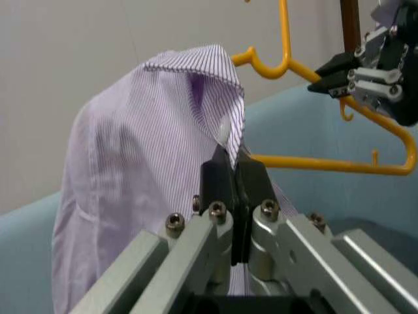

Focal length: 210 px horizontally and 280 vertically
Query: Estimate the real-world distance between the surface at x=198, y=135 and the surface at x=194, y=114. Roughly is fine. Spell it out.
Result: Fourteen millimetres
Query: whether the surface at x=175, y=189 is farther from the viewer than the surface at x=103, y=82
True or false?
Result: False
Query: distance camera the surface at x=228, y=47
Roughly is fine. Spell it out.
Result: Seven hundred fifty-seven millimetres
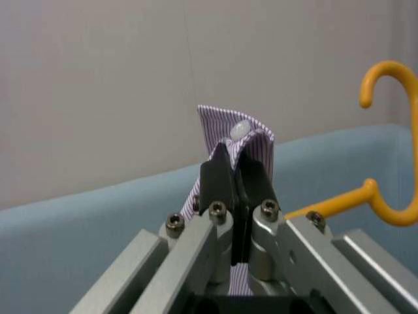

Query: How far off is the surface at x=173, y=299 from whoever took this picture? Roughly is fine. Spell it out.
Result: Fifty-seven millimetres
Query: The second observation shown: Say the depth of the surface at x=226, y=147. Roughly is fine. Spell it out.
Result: One hundred forty-eight millimetres
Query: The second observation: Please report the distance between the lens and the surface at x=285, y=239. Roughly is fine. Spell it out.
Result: Eighty-three millimetres
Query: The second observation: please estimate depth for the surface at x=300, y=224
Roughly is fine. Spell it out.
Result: Eighty millimetres
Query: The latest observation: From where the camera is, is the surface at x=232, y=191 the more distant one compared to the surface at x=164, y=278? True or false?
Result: True
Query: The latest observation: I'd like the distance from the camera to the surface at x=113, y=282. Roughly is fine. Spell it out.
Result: Sixty-three millimetres
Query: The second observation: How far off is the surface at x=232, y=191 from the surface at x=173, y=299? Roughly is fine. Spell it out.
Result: Sixty-two millimetres
